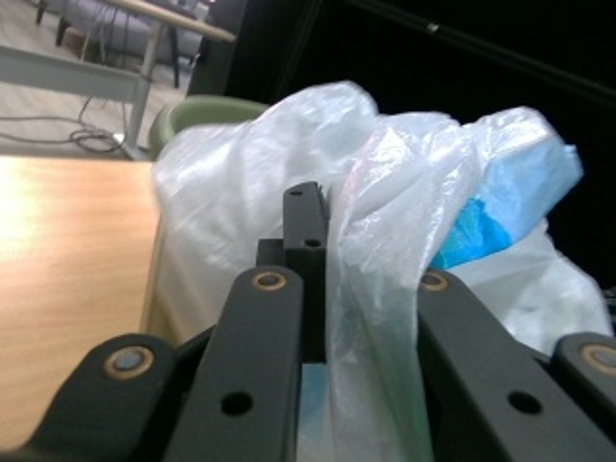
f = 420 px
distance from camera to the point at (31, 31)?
3.27 m, roughly.
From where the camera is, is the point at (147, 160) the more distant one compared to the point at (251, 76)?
Yes.
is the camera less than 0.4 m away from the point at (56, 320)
Yes.
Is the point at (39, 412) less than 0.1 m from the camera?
No.
